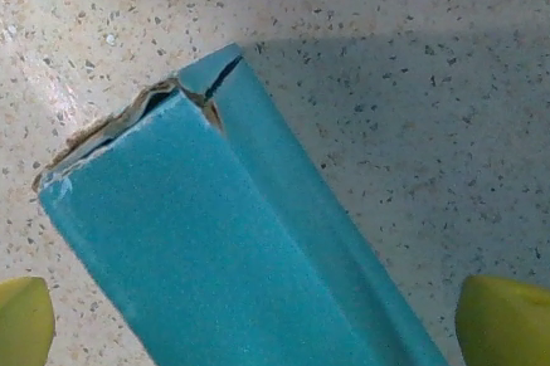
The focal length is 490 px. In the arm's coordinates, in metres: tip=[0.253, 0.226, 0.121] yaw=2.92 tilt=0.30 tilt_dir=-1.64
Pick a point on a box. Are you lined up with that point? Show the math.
Box: pixel (244, 275)
Going straight down, the gripper lands at: (253, 301)
Error right in the image: about 0.000 m
Error up in the image: about 0.015 m
Image right, in the arm's axes = (cos(yaw), sin(yaw)) = (cos(2.92), sin(2.92)) = (-0.976, 0.220)
Image up, in the arm's axes = (-sin(yaw), cos(yaw)) = (-0.220, -0.976)
Move = error right * image right + error up * image up = 0.000 * (-0.976, 0.220) + 0.015 * (-0.220, -0.976) = (-0.003, -0.015) m
Goal = tip + move = (0.253, 0.226) + (-0.003, -0.015) = (0.250, 0.211) m
Length of the move = sqrt((-0.003)^2 + (-0.015)^2) = 0.015 m
Lined up (within 0.02 m)? 0.015 < 0.02, so yes
